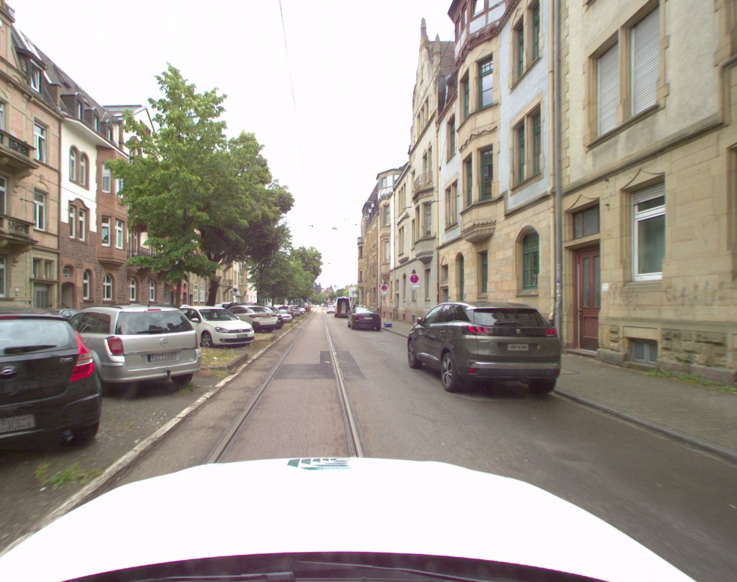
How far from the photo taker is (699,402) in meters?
6.67

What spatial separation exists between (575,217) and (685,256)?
3.96m

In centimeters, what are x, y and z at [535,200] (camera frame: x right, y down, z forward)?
(508, -275, 1377)

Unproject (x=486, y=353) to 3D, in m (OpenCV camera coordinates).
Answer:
(1.74, 0.96, 6.54)

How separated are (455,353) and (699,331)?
451cm

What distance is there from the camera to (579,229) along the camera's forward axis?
12.2m

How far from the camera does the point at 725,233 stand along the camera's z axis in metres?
7.80

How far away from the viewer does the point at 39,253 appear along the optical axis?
65.9 ft

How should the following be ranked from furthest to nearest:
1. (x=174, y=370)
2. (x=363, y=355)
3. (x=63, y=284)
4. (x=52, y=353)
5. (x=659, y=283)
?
1. (x=63, y=284)
2. (x=363, y=355)
3. (x=659, y=283)
4. (x=174, y=370)
5. (x=52, y=353)

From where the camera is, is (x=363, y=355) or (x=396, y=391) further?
(x=363, y=355)

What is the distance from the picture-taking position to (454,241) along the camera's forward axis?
71.0 ft

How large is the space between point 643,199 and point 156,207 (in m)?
13.4

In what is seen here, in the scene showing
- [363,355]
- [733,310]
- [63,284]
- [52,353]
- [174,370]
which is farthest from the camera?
[63,284]

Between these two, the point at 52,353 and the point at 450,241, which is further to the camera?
the point at 450,241

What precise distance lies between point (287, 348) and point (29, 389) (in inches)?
427

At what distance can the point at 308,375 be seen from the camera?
8.45m

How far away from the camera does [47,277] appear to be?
21.1 meters

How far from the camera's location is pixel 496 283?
54.8 feet

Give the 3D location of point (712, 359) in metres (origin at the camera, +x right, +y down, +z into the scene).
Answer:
(5.78, 1.18, 7.86)

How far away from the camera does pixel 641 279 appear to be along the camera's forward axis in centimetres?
989

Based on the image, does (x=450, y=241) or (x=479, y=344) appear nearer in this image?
(x=479, y=344)

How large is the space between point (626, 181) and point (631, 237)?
48.4 inches

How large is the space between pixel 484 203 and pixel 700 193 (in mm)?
9088
